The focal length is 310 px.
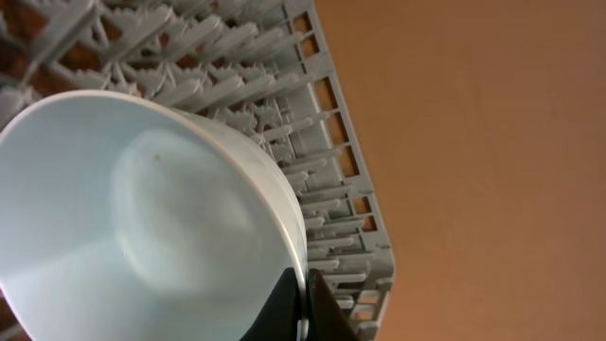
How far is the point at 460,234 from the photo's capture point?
0.44 m

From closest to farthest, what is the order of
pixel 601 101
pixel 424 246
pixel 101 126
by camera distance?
pixel 101 126 → pixel 601 101 → pixel 424 246

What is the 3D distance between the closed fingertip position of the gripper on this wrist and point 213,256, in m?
0.07

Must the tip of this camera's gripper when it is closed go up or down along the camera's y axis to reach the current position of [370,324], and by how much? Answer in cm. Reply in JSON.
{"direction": "down", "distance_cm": 15.7}

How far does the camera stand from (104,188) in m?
0.13

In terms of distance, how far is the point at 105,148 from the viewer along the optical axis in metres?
0.12

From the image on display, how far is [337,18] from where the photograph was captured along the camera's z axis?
0.42 meters

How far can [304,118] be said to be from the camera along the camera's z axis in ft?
1.49

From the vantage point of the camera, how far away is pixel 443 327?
495 millimetres

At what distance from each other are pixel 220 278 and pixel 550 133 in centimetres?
40.9

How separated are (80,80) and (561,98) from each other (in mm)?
480

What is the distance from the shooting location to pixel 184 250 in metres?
0.15

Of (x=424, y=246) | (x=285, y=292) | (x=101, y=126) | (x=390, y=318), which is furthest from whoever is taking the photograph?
(x=390, y=318)

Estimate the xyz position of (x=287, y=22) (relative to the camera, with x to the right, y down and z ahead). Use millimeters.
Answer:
(-18, -212, 439)

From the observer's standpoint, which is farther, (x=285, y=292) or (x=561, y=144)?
(x=561, y=144)

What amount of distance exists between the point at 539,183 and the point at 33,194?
479 millimetres

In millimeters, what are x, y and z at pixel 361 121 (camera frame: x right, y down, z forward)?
(90, -70, 451)

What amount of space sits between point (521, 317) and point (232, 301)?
1.590 ft

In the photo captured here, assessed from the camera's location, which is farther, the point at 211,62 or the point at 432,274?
the point at 432,274

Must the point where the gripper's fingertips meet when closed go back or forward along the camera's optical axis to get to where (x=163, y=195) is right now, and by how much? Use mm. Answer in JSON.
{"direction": "forward", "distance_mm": 46}

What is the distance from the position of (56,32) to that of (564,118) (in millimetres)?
501

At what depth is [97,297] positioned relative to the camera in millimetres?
129

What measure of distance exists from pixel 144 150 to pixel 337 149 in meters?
0.36

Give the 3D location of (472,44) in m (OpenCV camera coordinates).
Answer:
(0.207, -0.151, 0.367)

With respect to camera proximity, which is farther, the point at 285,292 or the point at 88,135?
the point at 88,135

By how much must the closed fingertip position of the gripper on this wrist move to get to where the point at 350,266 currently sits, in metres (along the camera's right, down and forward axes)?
(0.075, 0.108, 0.356)

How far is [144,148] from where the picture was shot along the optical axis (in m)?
0.13
